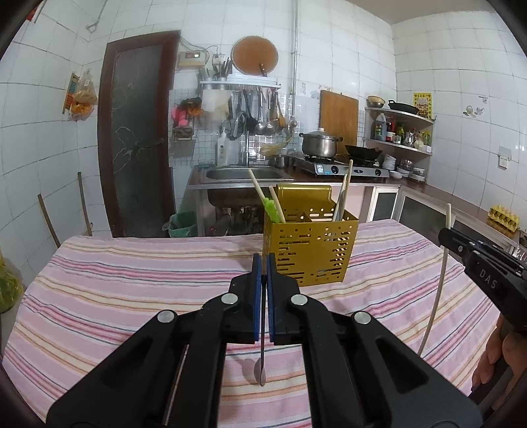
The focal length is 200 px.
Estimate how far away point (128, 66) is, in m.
1.02
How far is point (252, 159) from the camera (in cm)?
149.3
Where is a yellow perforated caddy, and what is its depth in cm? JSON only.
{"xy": [311, 250], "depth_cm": 32.1}
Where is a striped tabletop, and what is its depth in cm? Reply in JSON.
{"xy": [132, 290], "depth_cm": 28.2}
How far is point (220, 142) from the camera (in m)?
1.40
